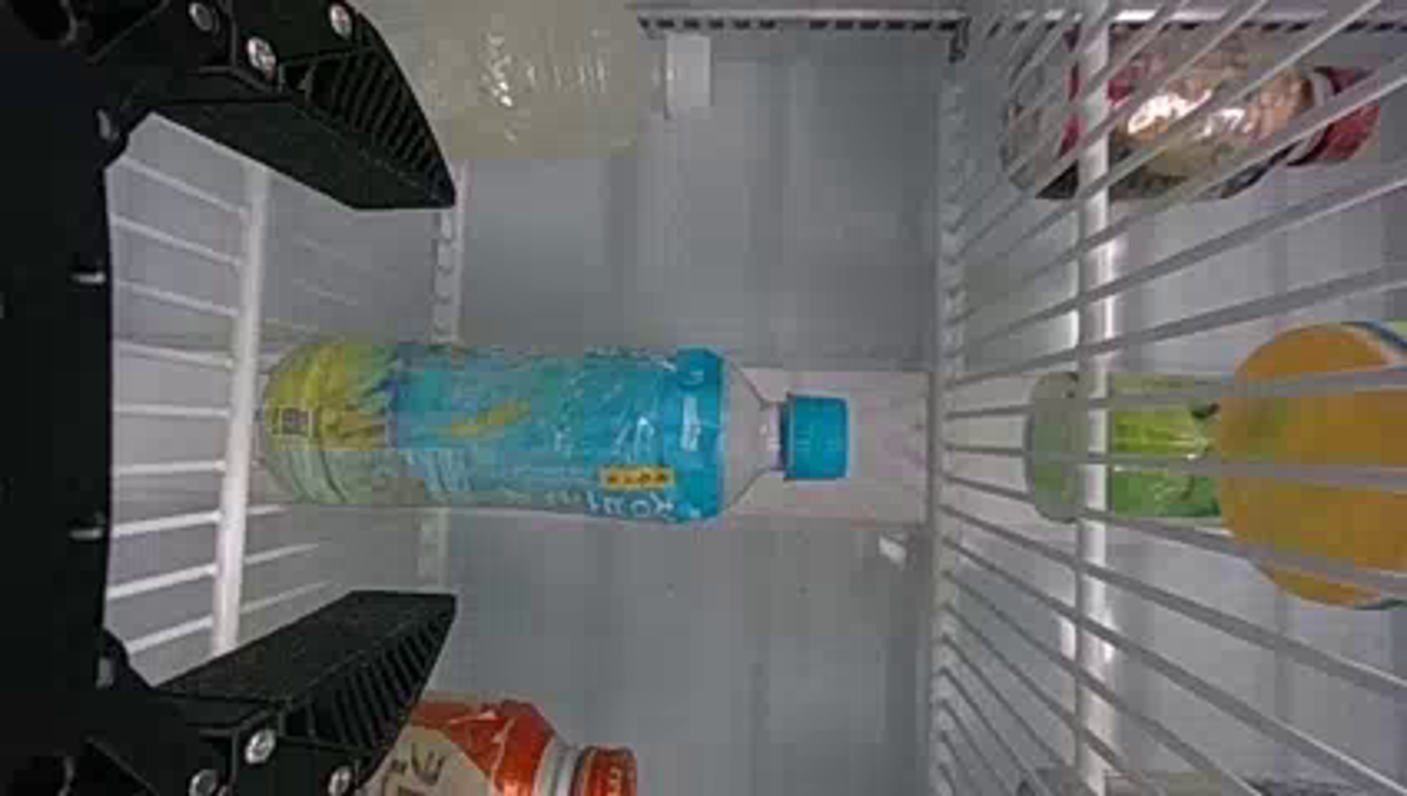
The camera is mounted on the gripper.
The blue-capped bottle @ 532,432 width, in inches? Spell it out.
Two inches.

From the image, estimate how long the blue-capped bottle @ 532,432 really is. Measure in inches. Spell it out.
Eight inches.

